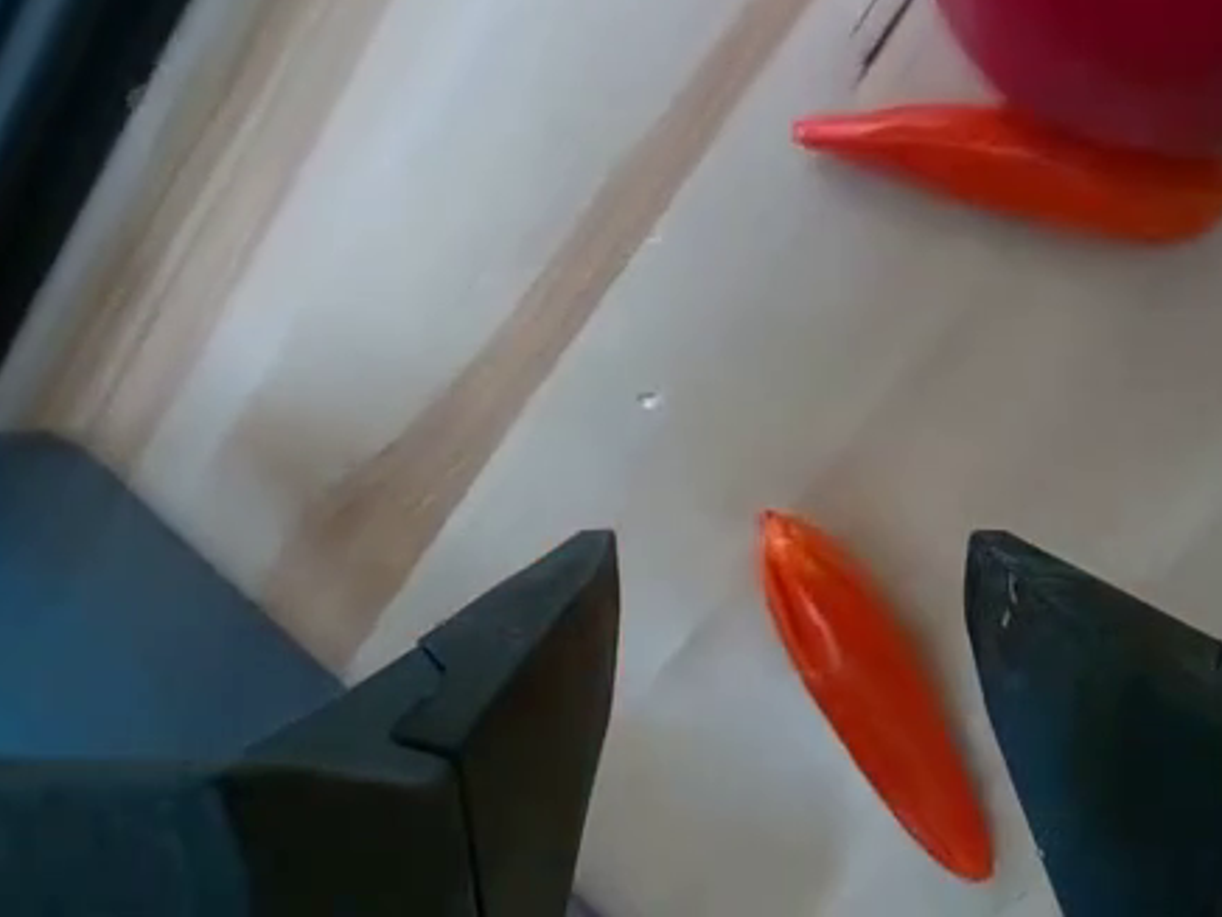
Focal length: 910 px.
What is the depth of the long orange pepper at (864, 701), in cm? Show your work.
Actual size ≈ 1.4 cm
Edge pixels: (831, 722), (920, 668)
Apparent size = √((920 - 831)² + (722 - 668)²) = 104 px
Distance from the camera = focal length × actual size / apparent size = 910 × 1.4 / 104 = 12.2 cm
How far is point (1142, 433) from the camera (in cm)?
12.0
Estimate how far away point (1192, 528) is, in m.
0.119
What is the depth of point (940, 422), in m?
0.128
